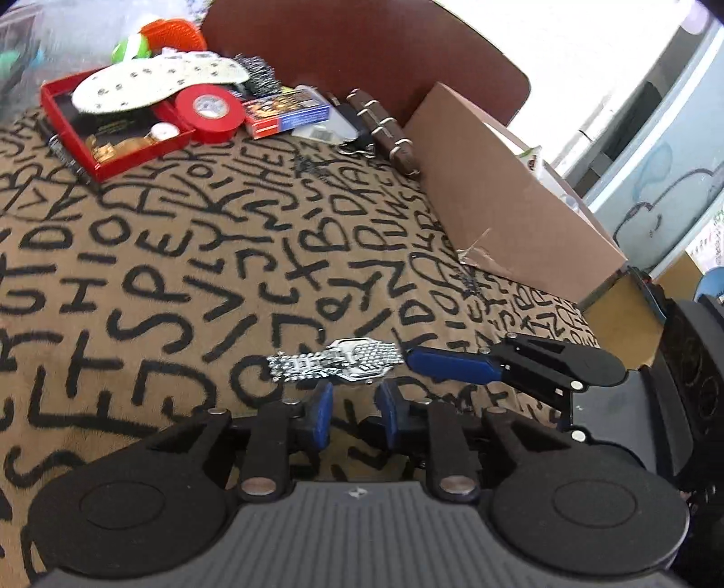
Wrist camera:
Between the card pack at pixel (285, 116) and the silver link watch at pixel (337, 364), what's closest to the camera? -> silver link watch
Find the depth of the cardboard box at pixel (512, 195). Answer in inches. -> 10.7
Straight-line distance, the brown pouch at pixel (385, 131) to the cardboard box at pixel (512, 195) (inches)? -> 6.9
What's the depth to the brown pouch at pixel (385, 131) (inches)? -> 14.2
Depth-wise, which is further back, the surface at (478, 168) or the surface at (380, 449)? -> surface at (478, 168)
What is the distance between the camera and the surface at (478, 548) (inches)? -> 1.7
